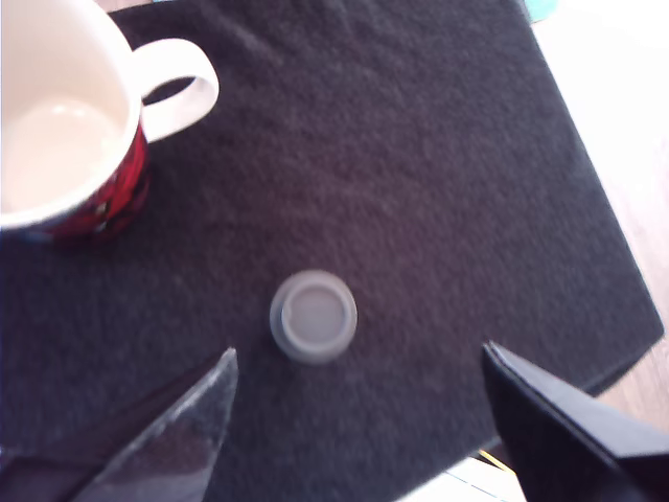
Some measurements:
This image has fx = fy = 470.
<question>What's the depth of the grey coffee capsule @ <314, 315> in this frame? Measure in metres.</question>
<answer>0.193m</answer>
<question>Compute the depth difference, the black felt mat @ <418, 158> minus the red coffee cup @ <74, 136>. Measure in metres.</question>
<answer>0.053m</answer>
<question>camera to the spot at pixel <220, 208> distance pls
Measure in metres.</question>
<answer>0.229m</answer>
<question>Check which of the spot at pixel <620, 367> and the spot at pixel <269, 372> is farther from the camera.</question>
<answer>the spot at pixel <620, 367></answer>
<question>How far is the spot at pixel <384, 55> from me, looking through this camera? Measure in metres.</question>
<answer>0.266m</answer>
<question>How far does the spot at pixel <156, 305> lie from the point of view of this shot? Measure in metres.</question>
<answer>0.215m</answer>
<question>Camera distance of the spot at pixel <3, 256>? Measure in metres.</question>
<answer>0.201m</answer>
